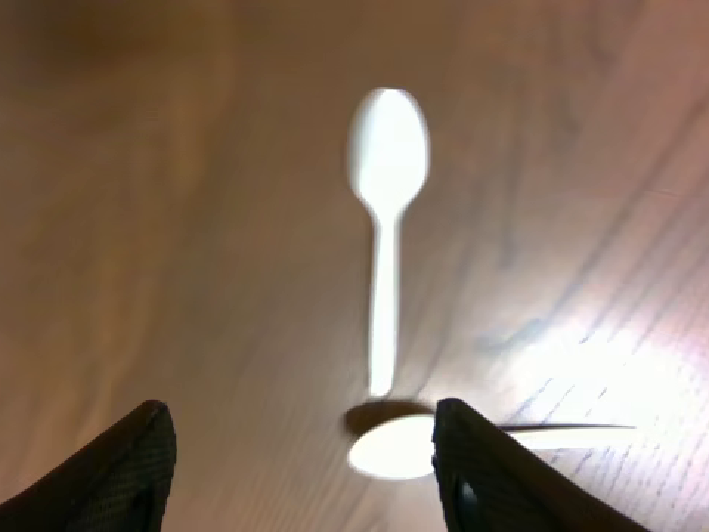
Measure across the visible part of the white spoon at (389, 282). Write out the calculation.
True size ~ 17.0 cm
Opposite edges: (389, 89), (389, 390)
Size in pixels = 390 - 89 = 301 px
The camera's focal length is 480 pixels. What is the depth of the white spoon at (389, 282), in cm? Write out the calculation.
Depth = focal length * true size / size in pixels = 480 * 17.0 / 301 = 27.1 cm
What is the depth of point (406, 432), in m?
0.288
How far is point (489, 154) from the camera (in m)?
0.255
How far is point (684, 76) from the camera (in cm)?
24.1
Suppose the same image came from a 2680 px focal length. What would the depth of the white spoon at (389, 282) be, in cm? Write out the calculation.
Depth = focal length * true size / size in pixels = 2680 * 17.0 / 301 = 151.4 cm
